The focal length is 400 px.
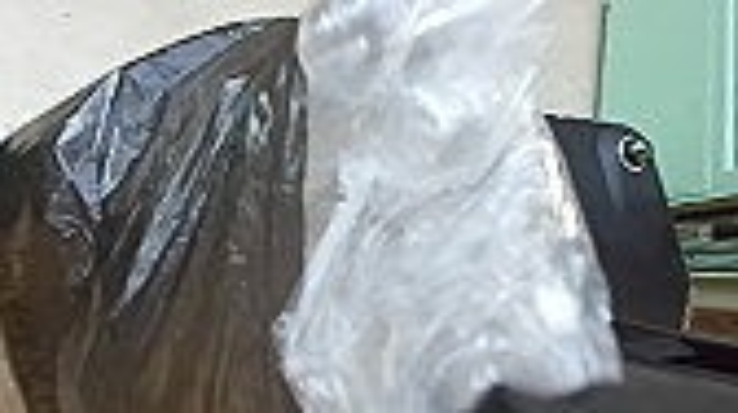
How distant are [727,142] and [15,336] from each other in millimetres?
975

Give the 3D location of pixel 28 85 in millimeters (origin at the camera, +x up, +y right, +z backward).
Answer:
(180, -506, -592)

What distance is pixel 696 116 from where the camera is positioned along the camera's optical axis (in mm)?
761

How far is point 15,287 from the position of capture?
17.9 centimetres

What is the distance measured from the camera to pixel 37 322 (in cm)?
17.7

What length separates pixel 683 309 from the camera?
549 mm

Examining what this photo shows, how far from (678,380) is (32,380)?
282 mm

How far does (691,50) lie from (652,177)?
0.412m

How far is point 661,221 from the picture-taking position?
572 millimetres

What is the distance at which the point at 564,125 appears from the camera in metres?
0.563

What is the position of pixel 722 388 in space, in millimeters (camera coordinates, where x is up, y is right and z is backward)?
(-65, 126, -142)

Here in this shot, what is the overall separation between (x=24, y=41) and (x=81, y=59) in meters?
0.072

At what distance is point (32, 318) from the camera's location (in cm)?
17.8

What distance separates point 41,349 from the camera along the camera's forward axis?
7.04 inches

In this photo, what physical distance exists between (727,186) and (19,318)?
938 mm

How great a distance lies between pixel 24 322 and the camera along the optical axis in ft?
0.597

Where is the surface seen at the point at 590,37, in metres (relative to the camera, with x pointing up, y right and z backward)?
(0.442, 0.579, -1.038)
